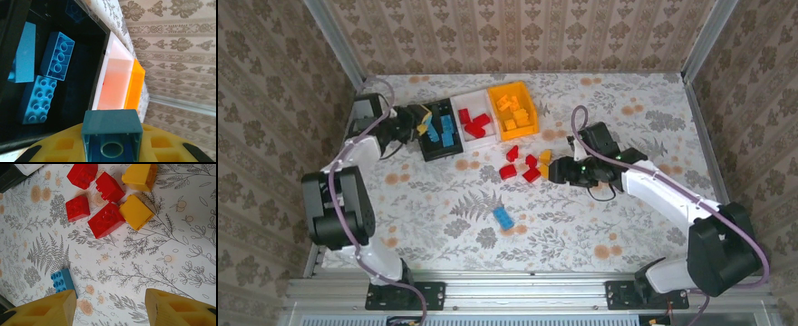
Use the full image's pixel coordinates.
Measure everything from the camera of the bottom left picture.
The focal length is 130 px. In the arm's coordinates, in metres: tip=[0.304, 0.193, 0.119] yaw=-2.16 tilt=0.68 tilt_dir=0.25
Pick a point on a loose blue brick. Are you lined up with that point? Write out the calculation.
Loose blue brick: at (62, 280)
Spot straight below the gripper: (148, 269)
Offset right in the image ~ -0.156 m
Offset up in the image ~ -0.032 m
Image right, in the arm's axes = (cos(yaw), sin(yaw)) = (cos(-2.16), sin(-2.16)) = (-0.556, -0.831)
Image up, in the arm's axes = (-sin(yaw), cos(yaw)) = (0.831, -0.556)
Move = offset right * image right + offset up * image up = -0.156 * (-0.556, -0.831) + (-0.032) * (0.831, -0.556) = (0.060, 0.147) m
Goal = tip + move = (0.304, 0.193) + (0.060, 0.147) = (0.364, 0.340) m
Distance to move = sqrt(0.060**2 + 0.147**2) = 0.159 m
Lined up (within 0.02 m)? 0.159 >= 0.02, so no
